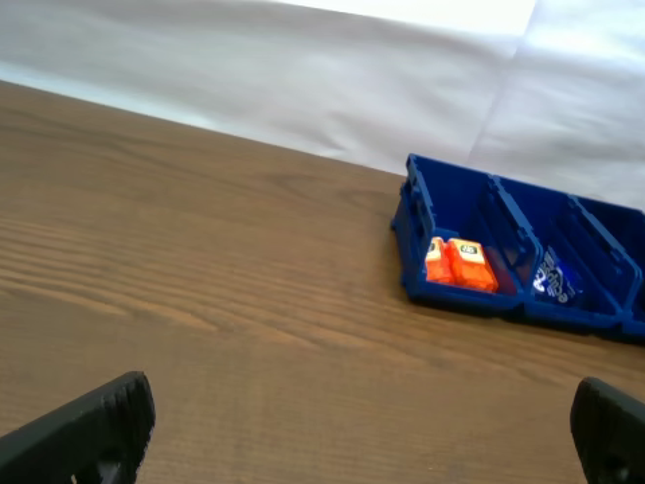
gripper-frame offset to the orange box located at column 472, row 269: Right by 92mm; down by 129mm; forward by 287mm
